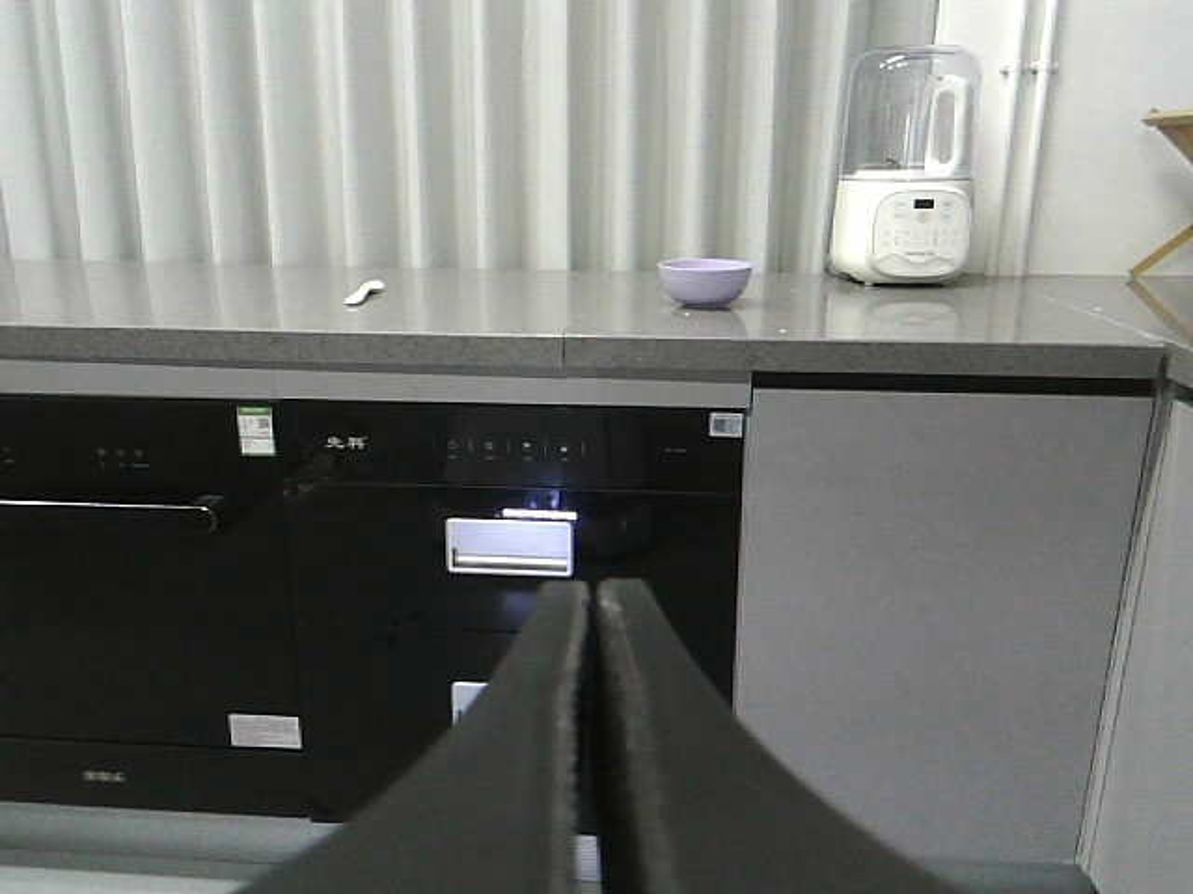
- Figure out the length of the appliance seen at column 905, row 187. Measure in centimeters.
- 36 centimetres
- What's the appliance seen at column 905, row 187's width (centimeters)?
- 22 centimetres
- How far would I have to move to get from the bowl seen at column 694, row 280 to the appliance seen at column 905, row 187 in a straight line (centimeters)?
- 43 centimetres
- Where along the depth axis is the appliance seen at column 905, row 187, counting from the camera (centimeters)?
- 144 centimetres
